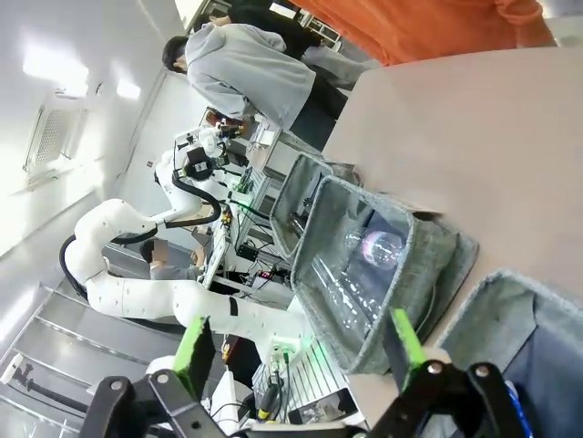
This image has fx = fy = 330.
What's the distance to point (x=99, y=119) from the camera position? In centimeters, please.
337.2
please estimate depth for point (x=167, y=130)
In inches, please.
205.1
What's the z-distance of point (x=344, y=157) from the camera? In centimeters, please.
83.5
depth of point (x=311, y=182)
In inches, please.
36.6
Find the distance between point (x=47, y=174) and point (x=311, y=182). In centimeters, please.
297.7
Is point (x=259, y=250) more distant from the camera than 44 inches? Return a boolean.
true
